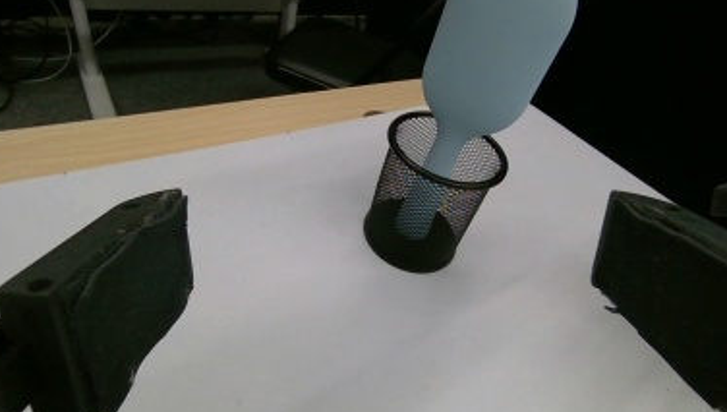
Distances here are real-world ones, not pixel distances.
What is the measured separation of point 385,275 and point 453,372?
87mm

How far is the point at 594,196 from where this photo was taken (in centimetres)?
49.3

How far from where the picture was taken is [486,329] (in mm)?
317

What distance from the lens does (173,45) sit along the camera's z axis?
1.809 metres

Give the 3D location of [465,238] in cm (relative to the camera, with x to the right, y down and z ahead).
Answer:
(9.3, 3.0, 38.5)

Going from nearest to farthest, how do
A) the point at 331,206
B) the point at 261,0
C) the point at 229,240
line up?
the point at 229,240
the point at 331,206
the point at 261,0

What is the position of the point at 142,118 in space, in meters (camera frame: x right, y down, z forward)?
(-0.231, -0.091, 0.436)

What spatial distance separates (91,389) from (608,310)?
1.296 feet

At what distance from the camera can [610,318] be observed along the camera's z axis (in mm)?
355

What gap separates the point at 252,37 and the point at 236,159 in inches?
73.82

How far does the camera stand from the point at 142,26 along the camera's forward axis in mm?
1860

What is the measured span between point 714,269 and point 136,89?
1749mm

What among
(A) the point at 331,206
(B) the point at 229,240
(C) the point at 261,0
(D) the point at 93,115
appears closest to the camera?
(B) the point at 229,240

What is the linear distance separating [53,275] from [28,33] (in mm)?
2094

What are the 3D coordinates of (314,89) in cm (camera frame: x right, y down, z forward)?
(-12.2, -28.6, 103.6)

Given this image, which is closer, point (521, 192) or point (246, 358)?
point (246, 358)

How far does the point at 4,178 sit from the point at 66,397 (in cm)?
37.7

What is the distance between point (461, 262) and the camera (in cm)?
36.3

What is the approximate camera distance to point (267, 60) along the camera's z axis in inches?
41.68

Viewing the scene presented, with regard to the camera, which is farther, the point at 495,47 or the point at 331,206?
the point at 331,206

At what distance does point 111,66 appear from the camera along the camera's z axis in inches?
62.22

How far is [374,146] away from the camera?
45.8cm

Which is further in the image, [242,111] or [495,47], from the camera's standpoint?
[242,111]
